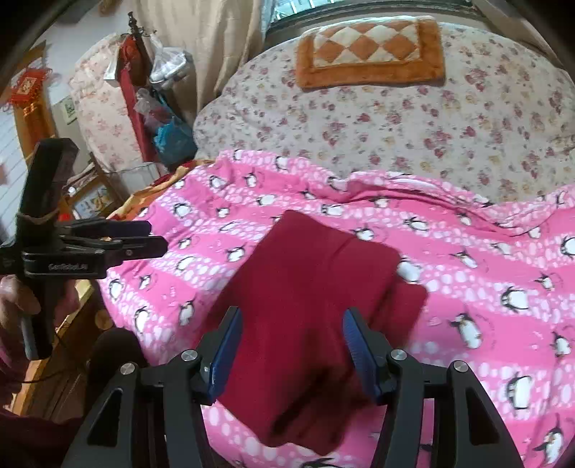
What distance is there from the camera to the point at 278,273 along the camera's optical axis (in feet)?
0.83

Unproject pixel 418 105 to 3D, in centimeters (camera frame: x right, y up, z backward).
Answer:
(29.1, 33.8, -35.2)

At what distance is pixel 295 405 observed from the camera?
0.14 meters

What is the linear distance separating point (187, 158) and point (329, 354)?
3.937ft

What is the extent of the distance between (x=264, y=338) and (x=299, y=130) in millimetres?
559

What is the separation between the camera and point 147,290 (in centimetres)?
38.5

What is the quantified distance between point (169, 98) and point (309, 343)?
4.797 ft

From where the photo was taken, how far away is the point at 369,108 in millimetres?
420

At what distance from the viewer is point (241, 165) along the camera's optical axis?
63.9 cm

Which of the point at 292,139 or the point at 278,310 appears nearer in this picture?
the point at 278,310

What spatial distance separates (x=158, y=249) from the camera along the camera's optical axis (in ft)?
0.56

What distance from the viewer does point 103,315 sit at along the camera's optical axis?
23.01 inches

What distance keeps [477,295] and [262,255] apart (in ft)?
0.98

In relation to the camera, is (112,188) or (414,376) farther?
(112,188)

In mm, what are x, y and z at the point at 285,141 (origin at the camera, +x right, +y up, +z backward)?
(-12, 332, -590)

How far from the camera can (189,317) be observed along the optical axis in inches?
12.07

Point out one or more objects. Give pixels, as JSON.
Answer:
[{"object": "crumpled silvery bag", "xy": [167, 67]}, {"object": "red post", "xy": [130, 94]}]

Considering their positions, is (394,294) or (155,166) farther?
(155,166)
